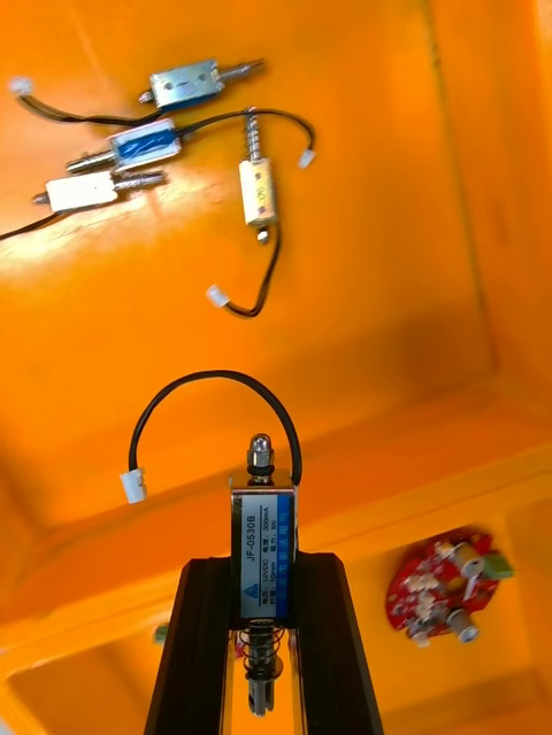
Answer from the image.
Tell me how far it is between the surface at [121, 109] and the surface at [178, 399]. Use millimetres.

151 mm.

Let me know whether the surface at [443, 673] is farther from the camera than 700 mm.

No.

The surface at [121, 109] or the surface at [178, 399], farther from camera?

The surface at [178, 399].

